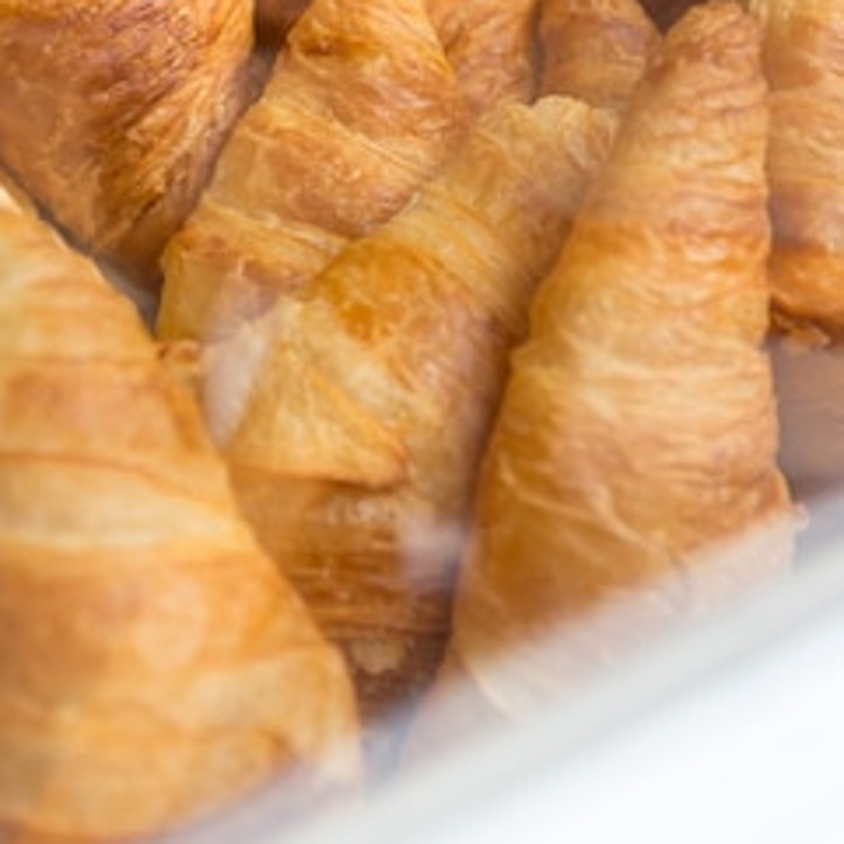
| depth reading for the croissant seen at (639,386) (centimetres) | 47.7 |
